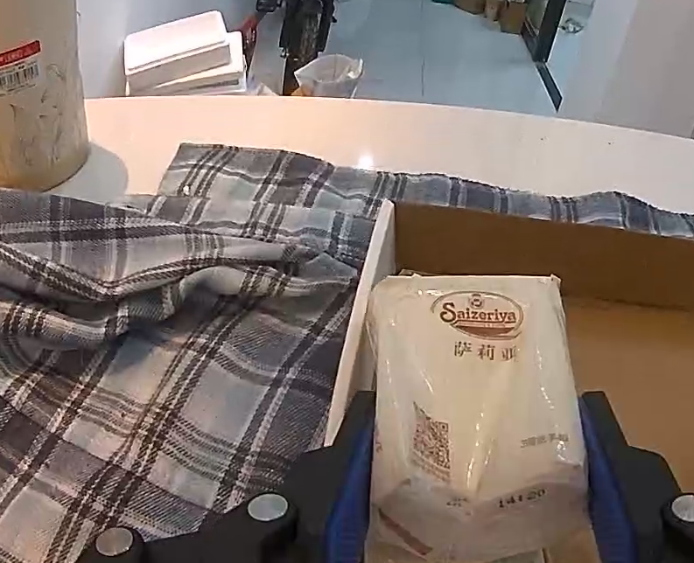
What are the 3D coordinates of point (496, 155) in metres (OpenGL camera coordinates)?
(0.091, 0.079, -0.317)

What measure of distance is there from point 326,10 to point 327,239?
5.350 ft

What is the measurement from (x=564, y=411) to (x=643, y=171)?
0.288 metres

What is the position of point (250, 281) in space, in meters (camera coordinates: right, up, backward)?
(-0.039, 0.000, -0.216)

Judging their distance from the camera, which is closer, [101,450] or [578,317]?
[101,450]

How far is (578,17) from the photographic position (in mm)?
2205

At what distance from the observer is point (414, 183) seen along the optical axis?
28.3 cm

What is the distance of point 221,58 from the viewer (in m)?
1.117

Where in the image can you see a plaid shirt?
[3, 359]

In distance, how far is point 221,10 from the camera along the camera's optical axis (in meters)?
1.811

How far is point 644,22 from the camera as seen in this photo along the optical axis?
3.618 ft

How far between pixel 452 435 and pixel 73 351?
0.531 ft

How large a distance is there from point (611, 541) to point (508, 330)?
57 millimetres

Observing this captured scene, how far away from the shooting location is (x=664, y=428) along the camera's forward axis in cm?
17.4

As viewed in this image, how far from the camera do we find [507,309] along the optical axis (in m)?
0.126

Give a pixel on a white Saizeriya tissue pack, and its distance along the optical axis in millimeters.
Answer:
[475,403], 108 millimeters

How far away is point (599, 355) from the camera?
19.8 centimetres

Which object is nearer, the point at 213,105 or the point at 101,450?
the point at 101,450

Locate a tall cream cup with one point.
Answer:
(16, 27)

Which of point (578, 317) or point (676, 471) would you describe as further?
point (578, 317)
